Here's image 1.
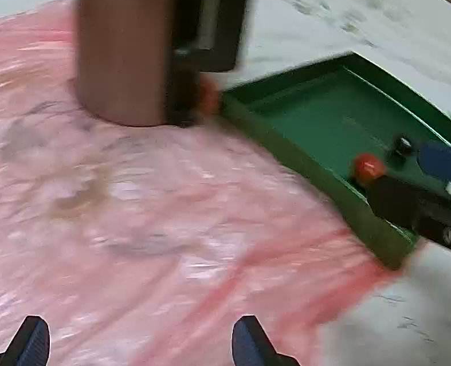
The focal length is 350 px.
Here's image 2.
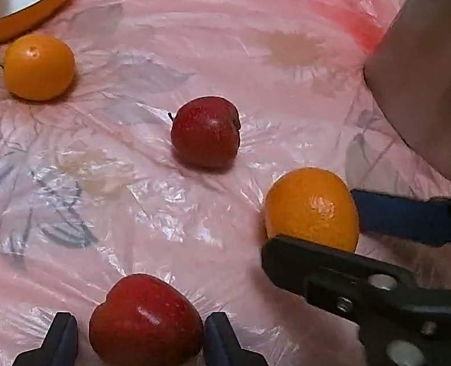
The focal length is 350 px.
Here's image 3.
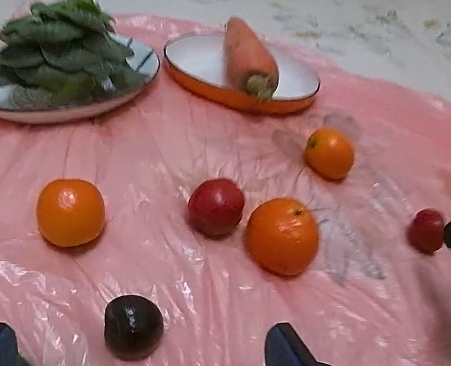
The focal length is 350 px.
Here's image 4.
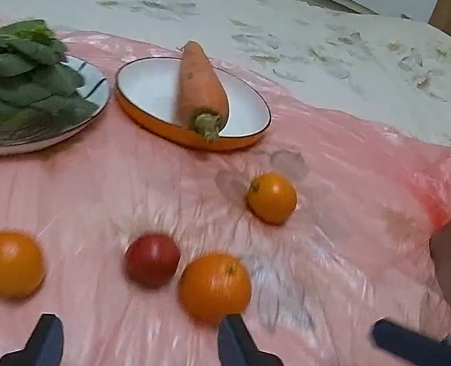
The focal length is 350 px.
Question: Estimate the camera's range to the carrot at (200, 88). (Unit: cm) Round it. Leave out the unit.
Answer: 32

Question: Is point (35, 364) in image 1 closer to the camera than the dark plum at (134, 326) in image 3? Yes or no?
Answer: Yes.

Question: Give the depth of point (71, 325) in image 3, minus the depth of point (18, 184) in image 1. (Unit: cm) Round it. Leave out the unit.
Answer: -10

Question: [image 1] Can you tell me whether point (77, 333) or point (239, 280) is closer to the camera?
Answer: point (77, 333)

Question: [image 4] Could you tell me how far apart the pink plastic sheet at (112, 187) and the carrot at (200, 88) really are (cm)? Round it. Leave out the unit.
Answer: 13

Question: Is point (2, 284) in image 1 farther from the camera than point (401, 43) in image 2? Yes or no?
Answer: No.

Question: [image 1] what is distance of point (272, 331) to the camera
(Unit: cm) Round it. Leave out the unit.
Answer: 20

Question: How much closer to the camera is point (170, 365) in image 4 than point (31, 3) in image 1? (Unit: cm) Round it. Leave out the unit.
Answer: 32

